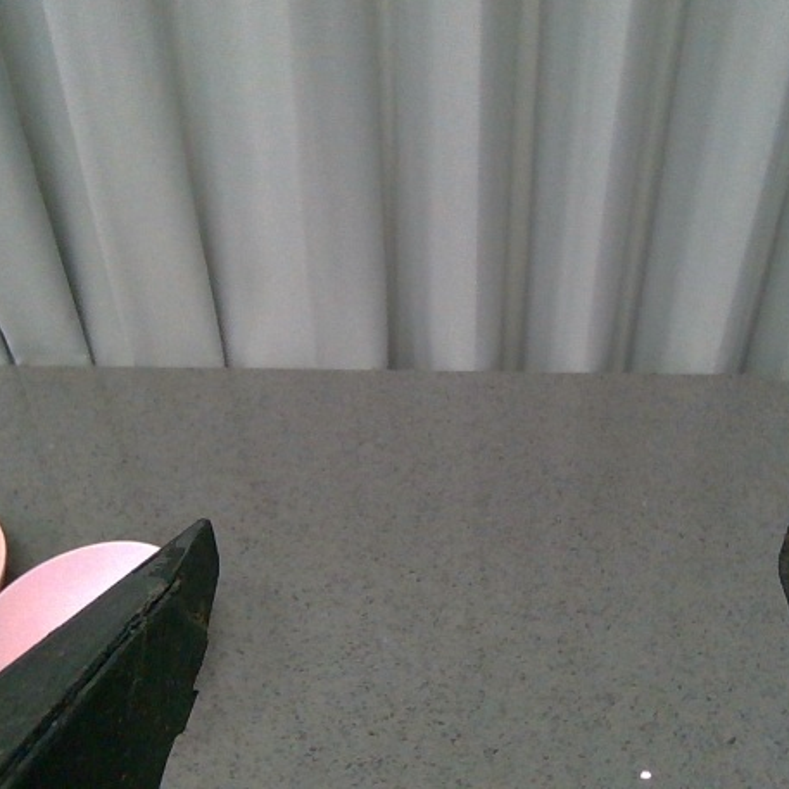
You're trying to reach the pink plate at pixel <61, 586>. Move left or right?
The pink plate at pixel <61, 586>? left.
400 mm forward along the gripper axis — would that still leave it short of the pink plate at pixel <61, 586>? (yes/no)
No
